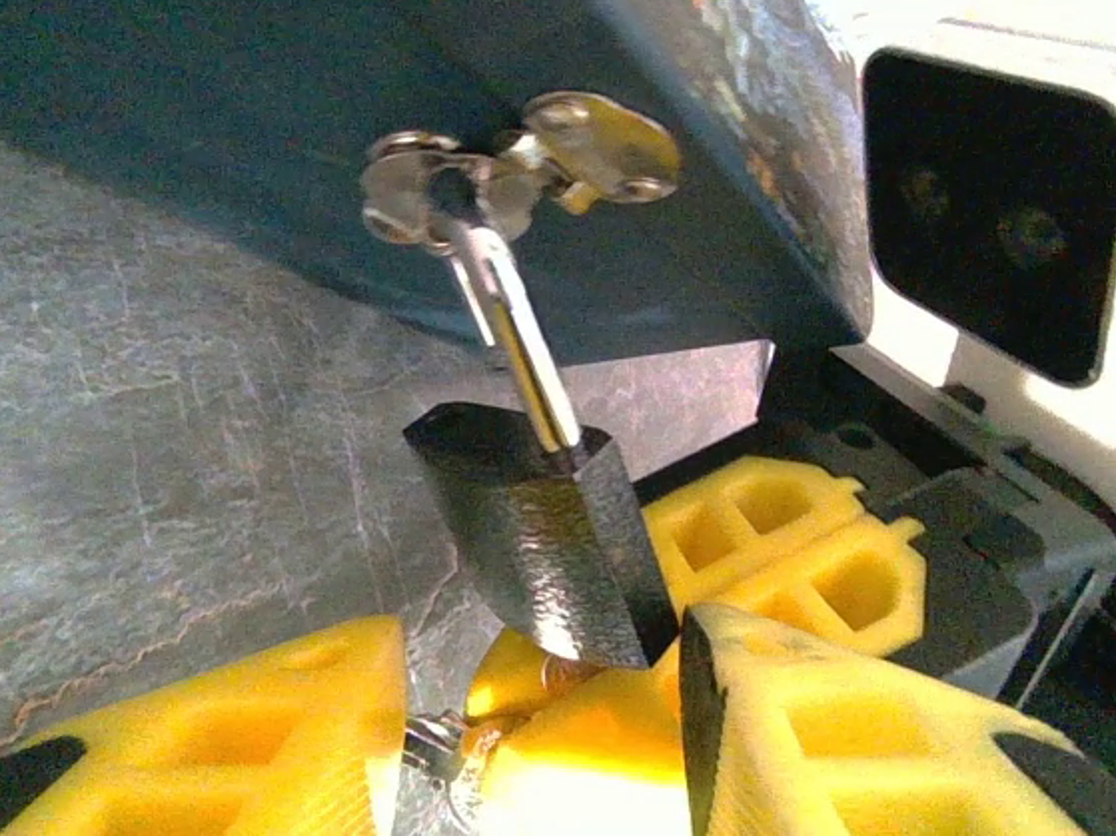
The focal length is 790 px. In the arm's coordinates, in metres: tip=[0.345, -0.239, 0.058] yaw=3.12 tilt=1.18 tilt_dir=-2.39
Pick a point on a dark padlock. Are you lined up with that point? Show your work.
Dark padlock: at (546, 525)
Spot straight below the gripper: (549, 649)
Error right in the picture ≈ -0.011 m
Error up in the picture ≈ 0.014 m
Picture right, in the arm's axes = (cos(yaw), sin(yaw)) = (cos(3.12), sin(3.12)) = (-1.000, 0.022)
Picture up, in the arm's axes = (-sin(yaw), cos(yaw)) = (-0.022, -1.000)
Move = error right · picture right + error up · picture up = -0.011 · (-1.000, 0.022) + 0.014 · (-0.022, -1.000) = (0.011, -0.014) m
Goal = tip + move = (0.345, -0.239) + (0.011, -0.014) = (0.356, -0.253) m
Distance to move = √(0.011² + (-0.014)²) = 0.018 m
Lined up (within 0.02 m)? 0.018 < 0.02, so yes
